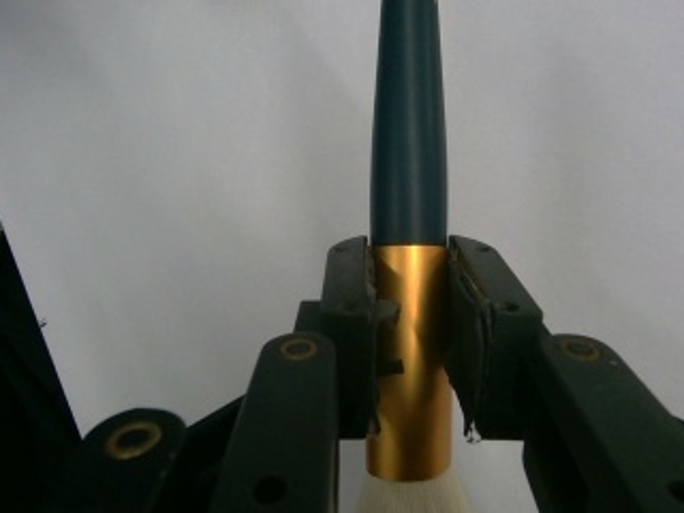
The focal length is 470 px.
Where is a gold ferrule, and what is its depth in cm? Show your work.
Position in the image: (407, 452)
Opposite edges: (409, 246), (409, 479)
Span in pixels = 479 - 246 = 233 px
Physical span ≈ 4.5 cm
Depth = focal length * physical span / span in pixels = 470 * 4.5 / 233 = 9.1 cm
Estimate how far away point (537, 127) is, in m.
0.19
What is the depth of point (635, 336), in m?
0.16
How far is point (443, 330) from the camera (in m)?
0.09
